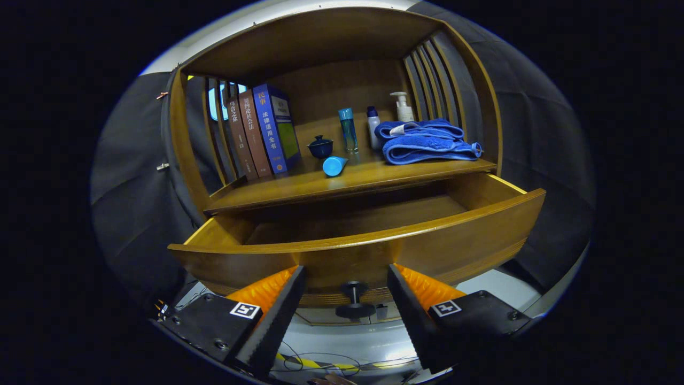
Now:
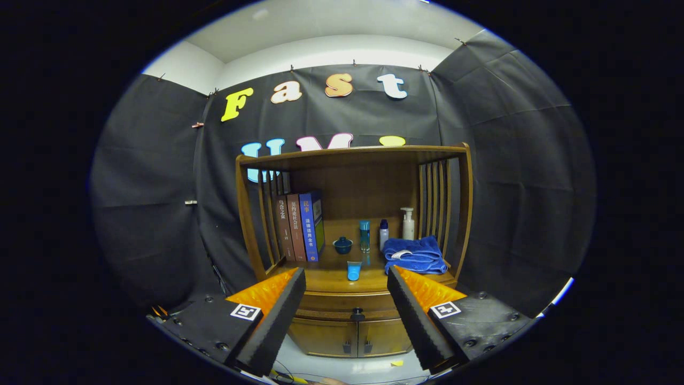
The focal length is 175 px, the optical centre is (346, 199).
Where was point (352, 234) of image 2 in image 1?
[333, 134]
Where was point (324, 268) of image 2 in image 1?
[296, 174]
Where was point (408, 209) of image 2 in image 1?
[400, 94]
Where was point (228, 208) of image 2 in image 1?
[200, 158]
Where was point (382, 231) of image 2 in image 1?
[371, 119]
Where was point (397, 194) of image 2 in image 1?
[382, 85]
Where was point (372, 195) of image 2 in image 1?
[351, 88]
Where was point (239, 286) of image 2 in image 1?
hidden
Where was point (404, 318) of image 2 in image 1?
on the gripper
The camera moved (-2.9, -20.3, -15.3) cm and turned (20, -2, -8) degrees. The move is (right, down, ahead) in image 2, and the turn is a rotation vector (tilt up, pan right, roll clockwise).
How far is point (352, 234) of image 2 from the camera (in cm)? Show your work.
In image 1: (333, 134)
Lens distortion: too large to triangulate
Depth ≈ 72.9 cm
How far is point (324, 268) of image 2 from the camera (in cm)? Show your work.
In image 1: (296, 174)
Lens distortion: too large to triangulate
Depth ≈ 52.2 cm
